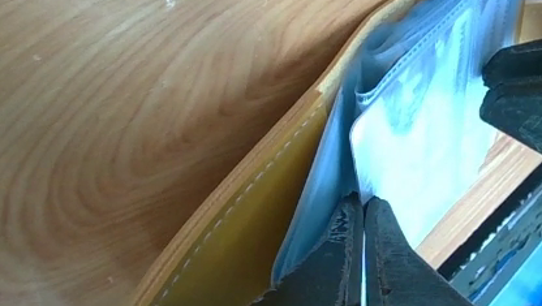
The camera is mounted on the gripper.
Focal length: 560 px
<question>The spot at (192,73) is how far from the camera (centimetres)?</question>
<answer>The depth is 10.5 cm.</answer>
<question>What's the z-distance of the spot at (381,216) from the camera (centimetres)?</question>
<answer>Around 12.3 cm.</answer>
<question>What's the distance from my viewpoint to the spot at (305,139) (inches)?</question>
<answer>Around 4.8 in.</answer>
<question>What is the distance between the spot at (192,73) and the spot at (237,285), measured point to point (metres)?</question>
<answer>Best guess: 0.050 m.</answer>
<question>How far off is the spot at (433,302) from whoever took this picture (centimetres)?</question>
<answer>Around 7.9 cm.</answer>
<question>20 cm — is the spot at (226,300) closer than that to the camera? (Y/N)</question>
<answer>Y</answer>
